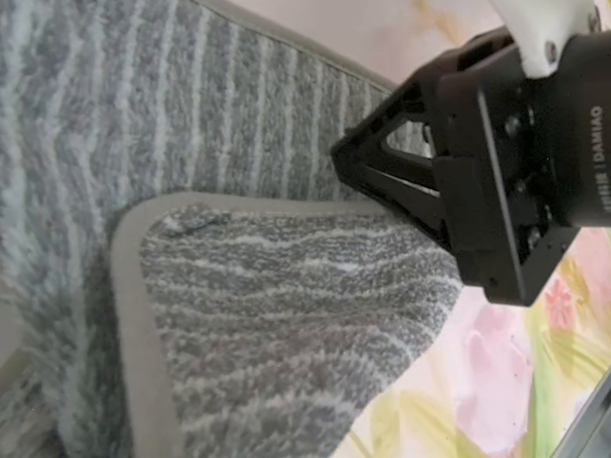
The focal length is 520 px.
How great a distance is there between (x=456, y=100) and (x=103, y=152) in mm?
117

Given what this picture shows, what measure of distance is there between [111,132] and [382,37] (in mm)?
137

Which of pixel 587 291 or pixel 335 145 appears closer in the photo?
pixel 335 145

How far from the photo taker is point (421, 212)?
202mm

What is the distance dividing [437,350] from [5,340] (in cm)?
16.9

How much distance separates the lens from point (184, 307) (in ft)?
0.594

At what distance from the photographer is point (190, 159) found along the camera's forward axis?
0.210 meters

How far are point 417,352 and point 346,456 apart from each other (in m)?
0.053

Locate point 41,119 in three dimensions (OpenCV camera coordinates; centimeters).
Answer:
(-7.6, -3.1, 18.7)

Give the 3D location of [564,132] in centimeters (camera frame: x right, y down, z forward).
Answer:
(7.7, -2.8, 14.3)

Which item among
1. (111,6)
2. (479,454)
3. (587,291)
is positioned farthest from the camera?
(587,291)

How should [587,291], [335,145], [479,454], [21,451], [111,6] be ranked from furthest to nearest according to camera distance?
[587,291], [479,454], [335,145], [111,6], [21,451]

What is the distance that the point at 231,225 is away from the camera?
0.208 metres

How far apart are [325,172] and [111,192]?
0.274ft

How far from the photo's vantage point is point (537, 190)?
0.502 feet

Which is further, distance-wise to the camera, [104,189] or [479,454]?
[479,454]

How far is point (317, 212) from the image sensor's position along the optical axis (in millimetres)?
229

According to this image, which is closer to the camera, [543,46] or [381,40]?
[543,46]

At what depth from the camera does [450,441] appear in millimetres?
251

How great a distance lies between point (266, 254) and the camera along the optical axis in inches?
8.24

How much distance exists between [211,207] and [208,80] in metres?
0.048

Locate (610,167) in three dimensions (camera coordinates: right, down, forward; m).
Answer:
(0.088, -0.017, 0.134)

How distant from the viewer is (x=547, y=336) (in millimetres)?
297
